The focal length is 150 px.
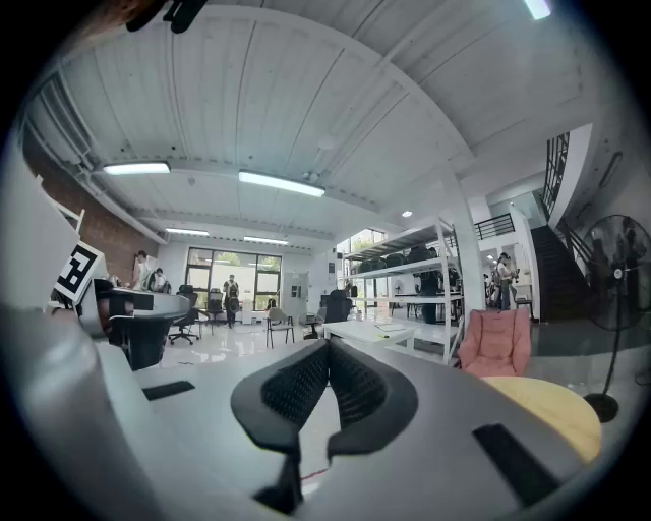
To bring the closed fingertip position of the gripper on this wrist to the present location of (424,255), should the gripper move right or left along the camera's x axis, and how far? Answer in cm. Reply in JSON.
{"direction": "right", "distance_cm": 131.2}

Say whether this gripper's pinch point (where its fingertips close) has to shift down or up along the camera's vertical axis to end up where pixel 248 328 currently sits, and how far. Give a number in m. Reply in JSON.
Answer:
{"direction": "down", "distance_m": 2.098}

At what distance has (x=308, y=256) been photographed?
6.767 meters

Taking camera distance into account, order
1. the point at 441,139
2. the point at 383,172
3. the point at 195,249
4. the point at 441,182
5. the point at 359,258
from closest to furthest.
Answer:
the point at 441,139, the point at 441,182, the point at 383,172, the point at 359,258, the point at 195,249

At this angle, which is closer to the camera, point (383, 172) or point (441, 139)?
point (441, 139)

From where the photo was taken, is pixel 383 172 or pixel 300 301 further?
pixel 300 301

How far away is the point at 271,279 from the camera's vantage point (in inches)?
242.55

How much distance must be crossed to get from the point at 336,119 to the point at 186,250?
6.514 m

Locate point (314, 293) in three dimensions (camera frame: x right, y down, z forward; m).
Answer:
(-0.534, 1.311, 6.617)

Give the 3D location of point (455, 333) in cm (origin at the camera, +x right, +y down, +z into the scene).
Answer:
(164.0, 89.5, 154.5)

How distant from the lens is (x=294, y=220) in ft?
13.296

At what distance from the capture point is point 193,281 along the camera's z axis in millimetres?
4868

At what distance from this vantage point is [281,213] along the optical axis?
143.36 inches

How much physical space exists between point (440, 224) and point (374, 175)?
142.8cm

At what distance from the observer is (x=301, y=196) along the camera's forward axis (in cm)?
300.5

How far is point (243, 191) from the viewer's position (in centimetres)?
272.1

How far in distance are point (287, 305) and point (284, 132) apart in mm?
5423

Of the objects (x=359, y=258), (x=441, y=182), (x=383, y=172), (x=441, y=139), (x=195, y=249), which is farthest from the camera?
(x=195, y=249)

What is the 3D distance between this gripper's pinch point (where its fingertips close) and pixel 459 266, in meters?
2.337

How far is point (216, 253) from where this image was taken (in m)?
5.326

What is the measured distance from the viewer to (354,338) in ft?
4.109

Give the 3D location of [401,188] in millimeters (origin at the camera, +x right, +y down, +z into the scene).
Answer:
(1413, -1425, 2616)

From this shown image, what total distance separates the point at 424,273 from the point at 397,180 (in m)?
1.666

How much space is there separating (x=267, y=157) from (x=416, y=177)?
2.460 metres

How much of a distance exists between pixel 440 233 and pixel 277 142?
7.641 feet

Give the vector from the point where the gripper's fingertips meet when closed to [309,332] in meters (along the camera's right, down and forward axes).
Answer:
(-0.303, 1.172, 2.502)

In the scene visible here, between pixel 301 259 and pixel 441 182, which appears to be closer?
pixel 441 182
